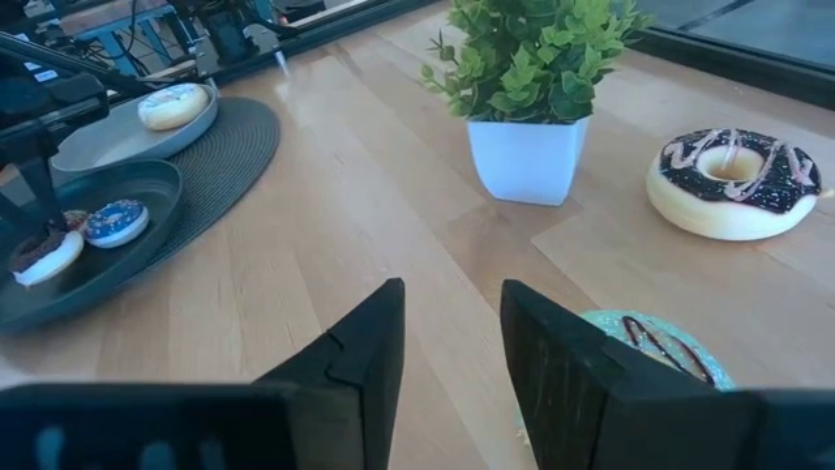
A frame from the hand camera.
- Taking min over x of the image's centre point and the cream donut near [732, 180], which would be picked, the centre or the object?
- the centre
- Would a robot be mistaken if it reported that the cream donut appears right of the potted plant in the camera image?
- no
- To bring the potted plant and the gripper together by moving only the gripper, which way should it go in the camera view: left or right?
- right
